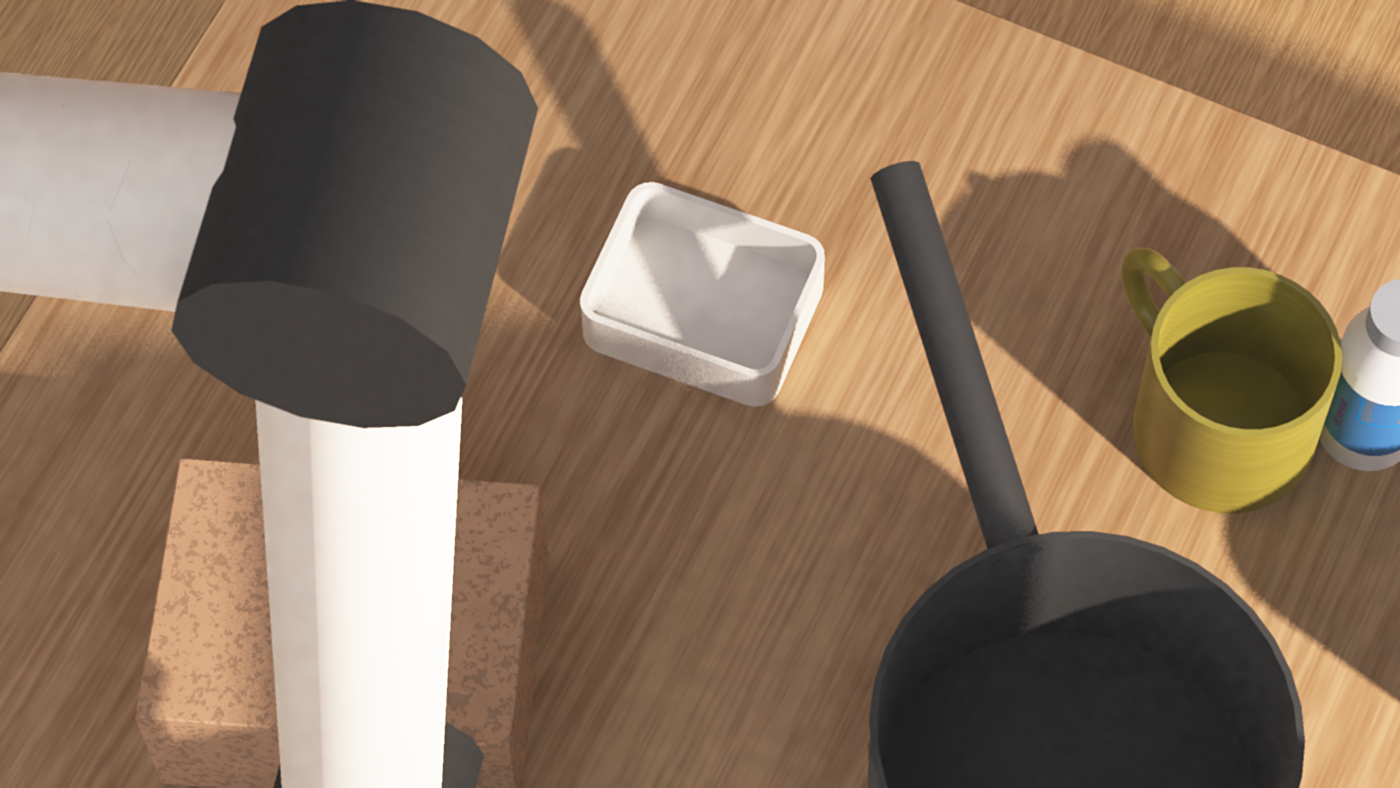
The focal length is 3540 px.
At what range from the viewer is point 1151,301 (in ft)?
5.07

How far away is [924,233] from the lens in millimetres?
1455

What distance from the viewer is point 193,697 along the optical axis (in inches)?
55.63

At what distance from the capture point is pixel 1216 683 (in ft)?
4.83

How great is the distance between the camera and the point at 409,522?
3.172 feet

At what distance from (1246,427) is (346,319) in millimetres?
791

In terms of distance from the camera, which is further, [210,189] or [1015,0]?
[1015,0]

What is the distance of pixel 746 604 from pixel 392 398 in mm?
671

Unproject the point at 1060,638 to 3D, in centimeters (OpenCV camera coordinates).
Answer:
(15.3, 10.3, 149.9)

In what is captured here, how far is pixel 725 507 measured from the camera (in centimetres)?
153.2

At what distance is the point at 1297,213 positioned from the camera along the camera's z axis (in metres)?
1.59

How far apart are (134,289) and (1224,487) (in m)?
0.74

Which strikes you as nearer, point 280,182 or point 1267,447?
point 280,182

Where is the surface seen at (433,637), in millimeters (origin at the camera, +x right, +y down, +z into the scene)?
(-80, 73, 1062)

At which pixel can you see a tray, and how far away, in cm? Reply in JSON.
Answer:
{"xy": [702, 294], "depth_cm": 157.6}

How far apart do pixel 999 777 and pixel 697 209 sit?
290 millimetres

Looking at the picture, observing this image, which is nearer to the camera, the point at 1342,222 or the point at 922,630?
the point at 922,630

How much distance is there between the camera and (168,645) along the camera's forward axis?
1.42 metres
